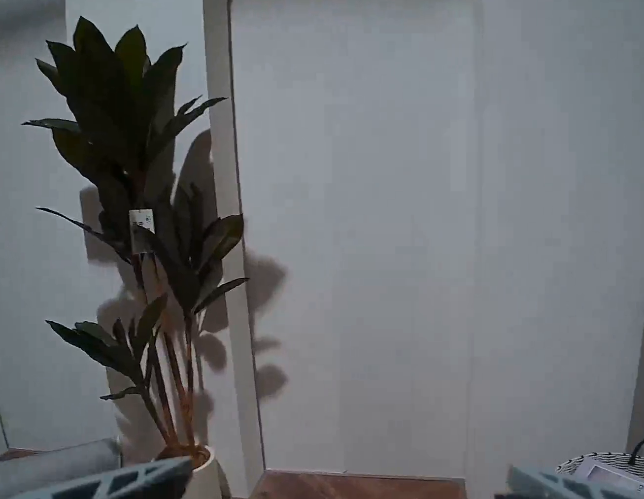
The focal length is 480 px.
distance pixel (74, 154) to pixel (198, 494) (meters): 1.09
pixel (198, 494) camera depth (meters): 1.46
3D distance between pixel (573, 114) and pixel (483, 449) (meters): 1.05
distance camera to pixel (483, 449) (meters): 1.45
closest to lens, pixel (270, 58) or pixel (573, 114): pixel (573, 114)
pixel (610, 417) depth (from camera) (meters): 1.35
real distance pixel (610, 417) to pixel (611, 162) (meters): 0.77
